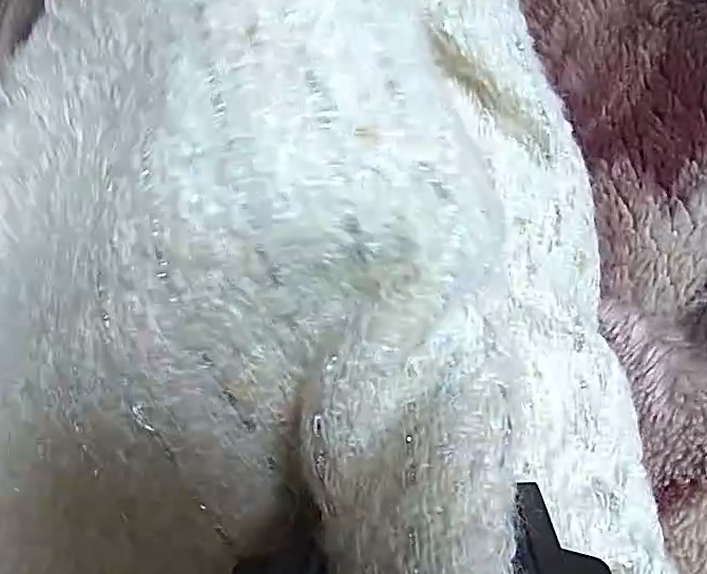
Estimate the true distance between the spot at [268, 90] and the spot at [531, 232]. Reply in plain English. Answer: Around 0.06 m, point to point.
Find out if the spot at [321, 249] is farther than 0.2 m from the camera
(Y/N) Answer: N
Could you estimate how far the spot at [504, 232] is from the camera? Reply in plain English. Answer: Maybe 0.13 m.
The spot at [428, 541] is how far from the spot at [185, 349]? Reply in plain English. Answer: approx 0.06 m
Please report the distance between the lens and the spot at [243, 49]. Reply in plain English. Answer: I'd estimate 0.13 m.
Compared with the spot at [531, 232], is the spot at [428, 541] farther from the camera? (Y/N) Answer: N
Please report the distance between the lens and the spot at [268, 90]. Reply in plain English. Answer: Approximately 0.12 m.
